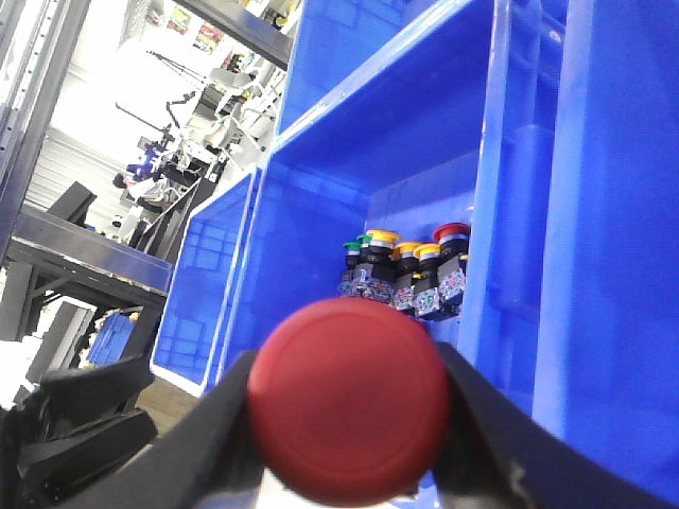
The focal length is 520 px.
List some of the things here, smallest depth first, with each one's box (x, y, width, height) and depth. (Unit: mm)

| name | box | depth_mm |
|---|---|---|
| blue plastic bin | [534, 0, 145, 503] | 221 |
| blue plastic bin | [222, 0, 341, 411] | 503 |
| blue plastic bin | [152, 171, 109, 225] | 1040 |

